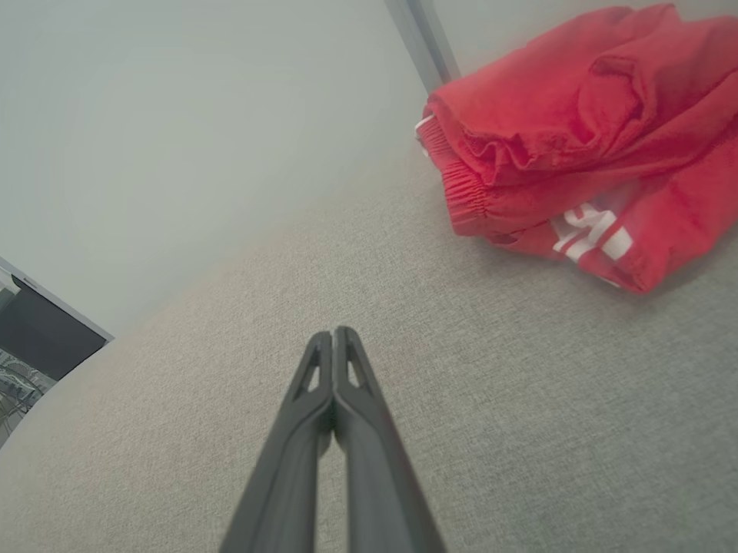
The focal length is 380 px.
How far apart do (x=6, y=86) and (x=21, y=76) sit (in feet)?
0.107

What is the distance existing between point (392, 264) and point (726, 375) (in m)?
0.188

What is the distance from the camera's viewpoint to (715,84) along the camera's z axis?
187 millimetres

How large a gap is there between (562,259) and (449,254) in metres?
0.073

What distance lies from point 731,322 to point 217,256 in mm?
846

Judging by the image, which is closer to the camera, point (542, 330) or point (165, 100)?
point (542, 330)

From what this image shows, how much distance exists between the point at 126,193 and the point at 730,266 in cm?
88.2

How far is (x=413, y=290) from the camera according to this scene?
0.257 meters

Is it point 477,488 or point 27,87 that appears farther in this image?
point 27,87

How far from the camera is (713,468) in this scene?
0.135 metres

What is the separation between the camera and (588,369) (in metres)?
0.177

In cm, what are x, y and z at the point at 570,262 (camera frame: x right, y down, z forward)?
(10.9, -0.7, 21.7)

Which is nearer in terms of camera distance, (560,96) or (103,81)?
(560,96)

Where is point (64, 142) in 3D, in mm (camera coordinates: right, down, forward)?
(-571, -255, 664)

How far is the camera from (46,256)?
76.1 centimetres

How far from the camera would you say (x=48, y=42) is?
58.0cm

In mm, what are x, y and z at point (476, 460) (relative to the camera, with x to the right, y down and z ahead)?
(49, 85, 172)

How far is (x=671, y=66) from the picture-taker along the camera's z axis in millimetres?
183

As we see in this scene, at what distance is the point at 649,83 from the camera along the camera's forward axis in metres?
0.185

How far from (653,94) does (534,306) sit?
109 millimetres

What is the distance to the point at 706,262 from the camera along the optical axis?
0.609 ft
